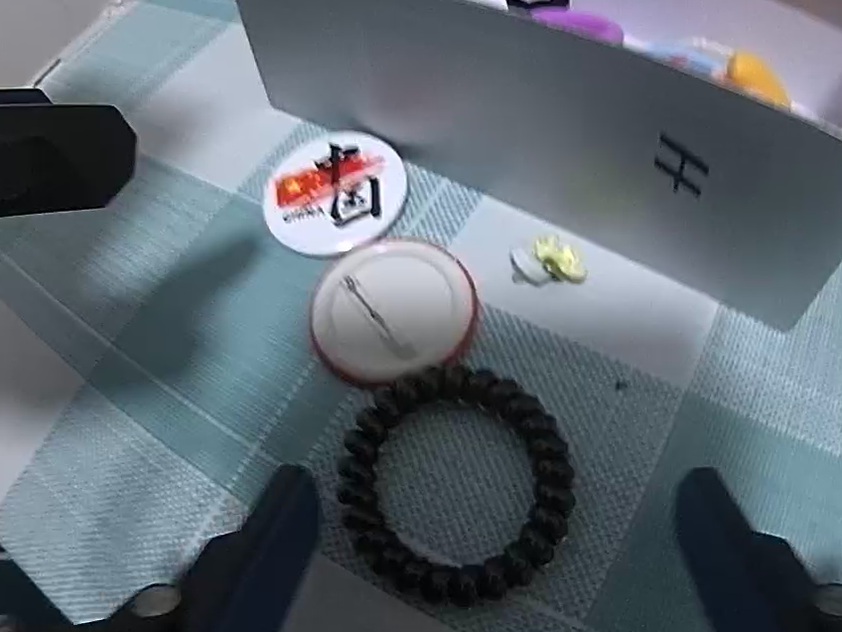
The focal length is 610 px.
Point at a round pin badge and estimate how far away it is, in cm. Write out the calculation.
Location: (335, 195)
Edges: (268, 227), (401, 160)
Apparent size = √((401 - 268)² + (227 - 160)²) = 149 px
Real size ≈ 4.2 cm
Distance from the camera = focal length · real size / apparent size = 610 · 4.2 / 149 = 17.2 cm
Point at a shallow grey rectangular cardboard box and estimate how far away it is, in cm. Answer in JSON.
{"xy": [378, 24], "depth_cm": 13.7}
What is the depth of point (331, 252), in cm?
15.9
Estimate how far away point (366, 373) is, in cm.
14.1
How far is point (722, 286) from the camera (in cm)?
14.8
